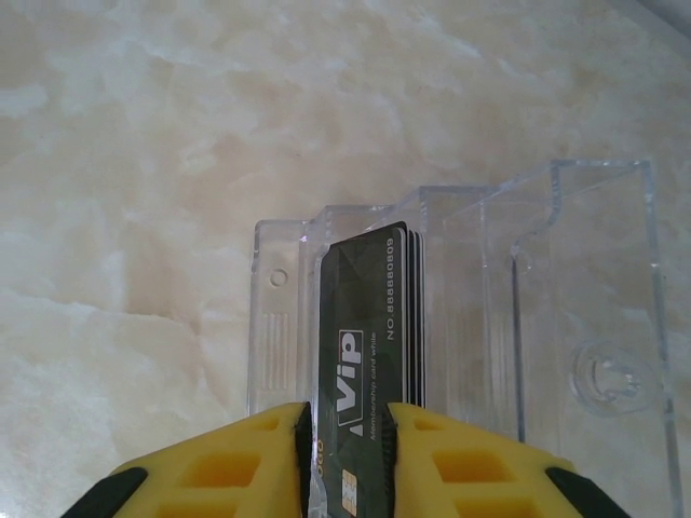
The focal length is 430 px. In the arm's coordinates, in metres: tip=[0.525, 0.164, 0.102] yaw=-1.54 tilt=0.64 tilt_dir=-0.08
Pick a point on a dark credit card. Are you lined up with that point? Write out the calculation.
Dark credit card: at (363, 288)
Spot straight below the gripper: (337, 402)
Offset right in the image ~ 0.007 m
Offset up in the image ~ 0.033 m
Image right, in the arm's axes = (cos(yaw), sin(yaw)) = (cos(-1.54), sin(-1.54)) = (0.031, -1.000)
Image up, in the arm's axes = (-sin(yaw), cos(yaw)) = (1.000, 0.031)
Move = offset right * image right + offset up * image up = 0.007 * (0.031, -1.000) + 0.033 * (1.000, 0.031) = (0.033, -0.006) m
New position = tip + move = (0.525, 0.164) + (0.033, -0.006) = (0.558, 0.158) m
Length of the move = sqrt(0.033**2 + (-0.006)**2) = 0.034 m
Lined up (within 0.02 m)? 0.034 >= 0.02, so no
